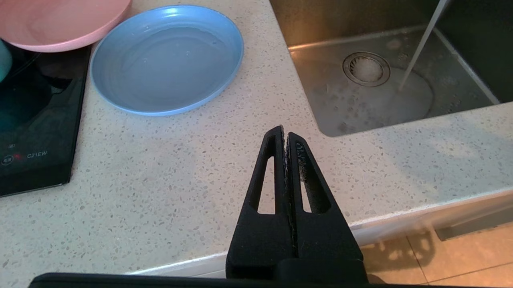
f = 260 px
- Suppose the picture is reflected across a vertical line. Would the black hob at pixel (41, 85) then sit to the right or left of the drain at pixel (366, 67)?
a. right
b. left
- a
- Suppose the drain at pixel (366, 67) and the black hob at pixel (41, 85) swapped spots. In the image, which side of the black hob at pixel (41, 85) would the drain at pixel (366, 67) then be on: left or right?
a. right
b. left
- b
